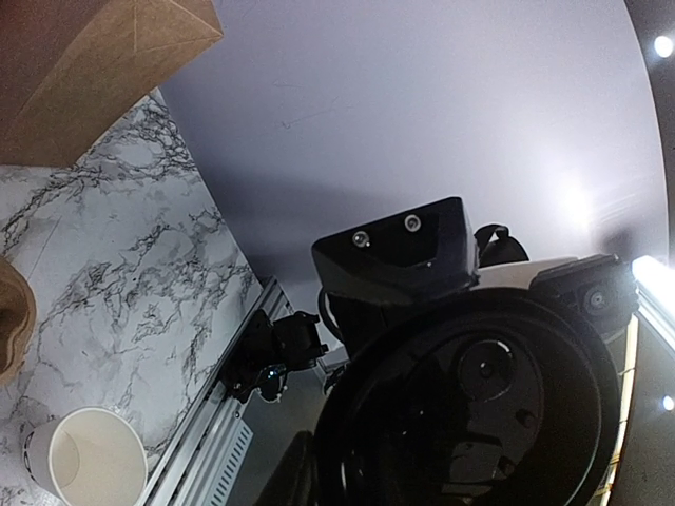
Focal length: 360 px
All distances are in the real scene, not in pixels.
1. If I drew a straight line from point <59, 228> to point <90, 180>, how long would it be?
roughly 9cm
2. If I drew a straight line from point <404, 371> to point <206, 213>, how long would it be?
roughly 60cm
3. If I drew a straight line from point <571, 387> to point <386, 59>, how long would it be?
roughly 63cm
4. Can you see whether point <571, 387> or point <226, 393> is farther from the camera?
point <226, 393>
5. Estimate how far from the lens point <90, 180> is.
roughly 38cm
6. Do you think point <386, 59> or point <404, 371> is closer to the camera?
point <404, 371>
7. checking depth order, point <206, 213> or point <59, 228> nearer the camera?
point <59, 228>
